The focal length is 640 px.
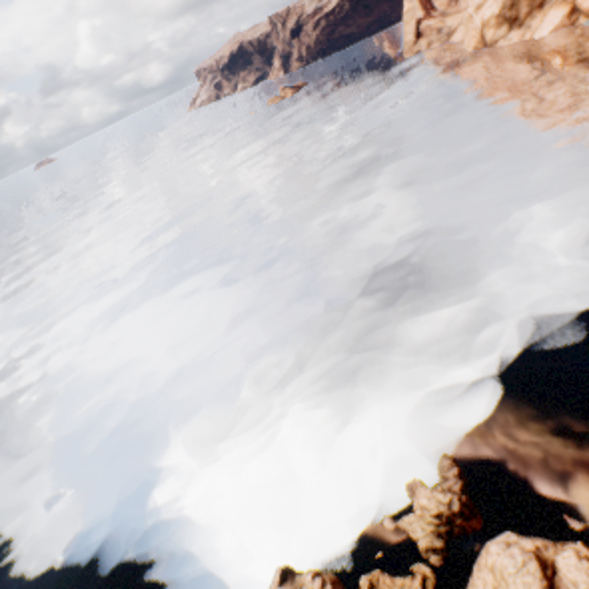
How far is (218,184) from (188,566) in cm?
5285

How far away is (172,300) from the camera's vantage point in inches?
1650

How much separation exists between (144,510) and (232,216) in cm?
3370

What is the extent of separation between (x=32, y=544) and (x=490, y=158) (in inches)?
1226

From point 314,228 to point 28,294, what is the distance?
1375 inches

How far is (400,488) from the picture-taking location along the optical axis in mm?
19557

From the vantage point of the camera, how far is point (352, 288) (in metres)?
31.9

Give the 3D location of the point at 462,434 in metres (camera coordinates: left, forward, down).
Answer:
(-4.77, 20.32, 3.82)

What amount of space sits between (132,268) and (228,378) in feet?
88.9

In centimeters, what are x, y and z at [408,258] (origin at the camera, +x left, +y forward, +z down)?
(-544, 3210, -202)

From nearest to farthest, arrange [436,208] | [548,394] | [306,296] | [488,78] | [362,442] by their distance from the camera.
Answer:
[548,394] → [362,442] → [306,296] → [436,208] → [488,78]

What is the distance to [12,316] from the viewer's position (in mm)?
57462

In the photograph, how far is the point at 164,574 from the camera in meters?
20.7

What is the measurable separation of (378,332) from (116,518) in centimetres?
1209

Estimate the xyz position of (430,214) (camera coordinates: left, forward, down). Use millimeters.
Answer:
(-7314, 35645, -4643)

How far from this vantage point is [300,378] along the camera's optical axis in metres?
26.9

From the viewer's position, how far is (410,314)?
27465 mm

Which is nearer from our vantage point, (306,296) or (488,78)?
(306,296)

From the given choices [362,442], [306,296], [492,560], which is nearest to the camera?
[492,560]

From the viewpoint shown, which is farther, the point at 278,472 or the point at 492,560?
the point at 278,472

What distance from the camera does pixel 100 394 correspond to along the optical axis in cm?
3401

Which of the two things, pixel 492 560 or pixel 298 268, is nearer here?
pixel 492 560

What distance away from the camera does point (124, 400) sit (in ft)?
105
